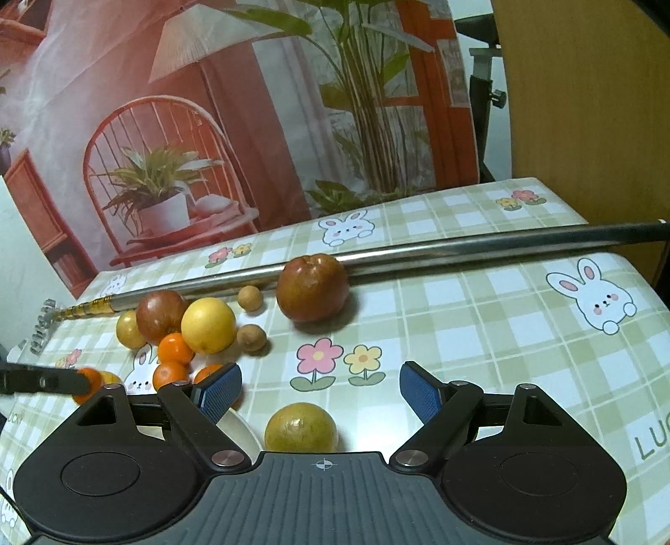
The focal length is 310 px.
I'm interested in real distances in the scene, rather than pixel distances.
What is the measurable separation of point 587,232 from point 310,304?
12.33 inches

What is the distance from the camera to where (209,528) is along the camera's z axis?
37 millimetres

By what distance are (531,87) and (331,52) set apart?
362 mm

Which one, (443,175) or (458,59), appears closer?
(458,59)

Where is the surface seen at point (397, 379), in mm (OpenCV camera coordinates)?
(58, 67, 231)

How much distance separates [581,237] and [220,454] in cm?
37.1

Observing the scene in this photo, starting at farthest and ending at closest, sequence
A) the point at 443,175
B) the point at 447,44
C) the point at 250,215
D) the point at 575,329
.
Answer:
the point at 250,215 → the point at 443,175 → the point at 447,44 → the point at 575,329

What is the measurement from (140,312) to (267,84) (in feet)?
1.57

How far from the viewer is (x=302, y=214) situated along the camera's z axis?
2.287ft

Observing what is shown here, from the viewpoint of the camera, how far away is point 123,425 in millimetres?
61

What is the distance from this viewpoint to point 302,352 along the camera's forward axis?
0.28m

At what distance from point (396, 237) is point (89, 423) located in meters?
0.37

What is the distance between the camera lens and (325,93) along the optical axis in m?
0.52

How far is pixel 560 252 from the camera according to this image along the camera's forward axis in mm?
269

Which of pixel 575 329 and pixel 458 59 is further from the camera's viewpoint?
pixel 458 59

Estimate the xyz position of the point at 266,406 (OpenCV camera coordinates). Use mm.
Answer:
(-48, 95, 248)

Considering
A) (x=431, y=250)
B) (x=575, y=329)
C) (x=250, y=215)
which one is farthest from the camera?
(x=250, y=215)

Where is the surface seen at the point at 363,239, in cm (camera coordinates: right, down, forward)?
(5.2, -6.8, 39.6)

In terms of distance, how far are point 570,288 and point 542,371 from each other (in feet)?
0.34

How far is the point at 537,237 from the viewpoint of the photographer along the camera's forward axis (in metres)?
0.27

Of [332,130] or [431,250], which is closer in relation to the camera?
[431,250]

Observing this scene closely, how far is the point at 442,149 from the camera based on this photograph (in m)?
0.58

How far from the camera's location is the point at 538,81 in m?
0.29
